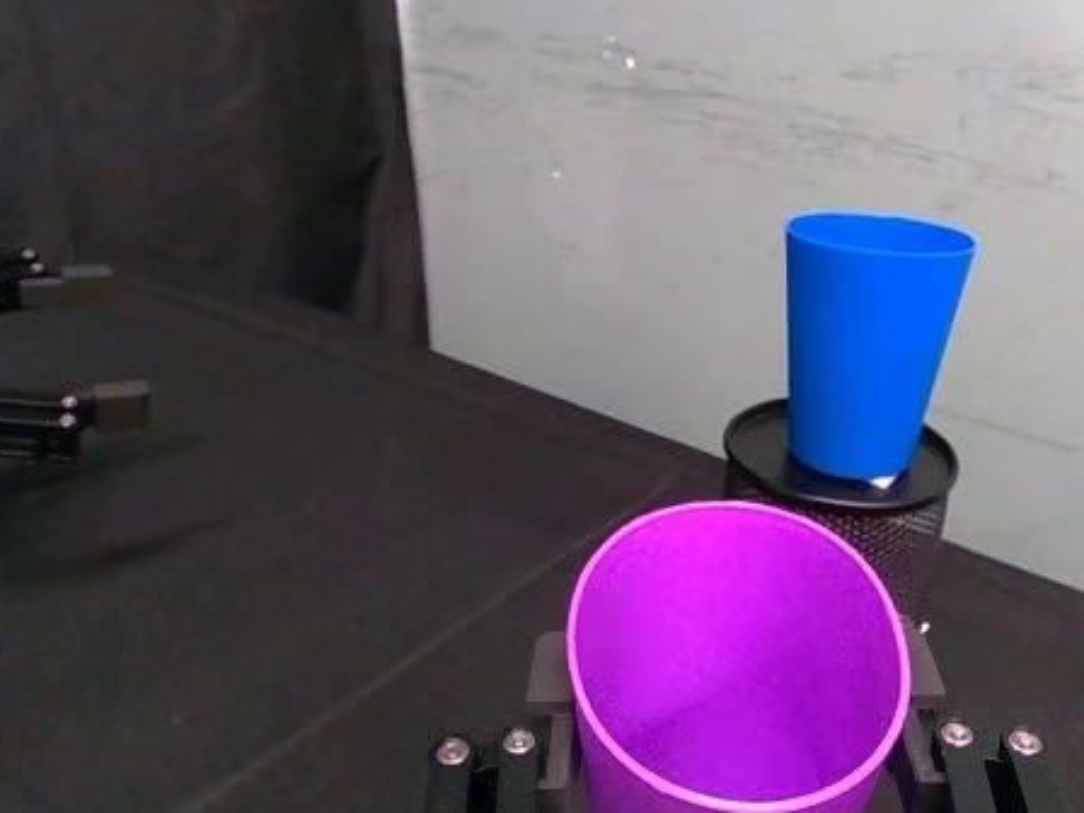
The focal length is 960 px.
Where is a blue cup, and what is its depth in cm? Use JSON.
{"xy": [879, 281], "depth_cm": 29.5}
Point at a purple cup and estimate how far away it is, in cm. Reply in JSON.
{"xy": [739, 649], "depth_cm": 17.3}
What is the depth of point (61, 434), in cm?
33.9
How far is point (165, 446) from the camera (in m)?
0.516
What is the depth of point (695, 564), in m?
0.167
